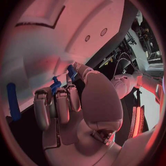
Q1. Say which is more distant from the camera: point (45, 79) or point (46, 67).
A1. point (45, 79)

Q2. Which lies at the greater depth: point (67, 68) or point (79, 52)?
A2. point (67, 68)

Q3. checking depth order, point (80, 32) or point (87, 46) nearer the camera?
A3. point (80, 32)

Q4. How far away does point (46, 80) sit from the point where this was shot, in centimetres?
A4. 11.3

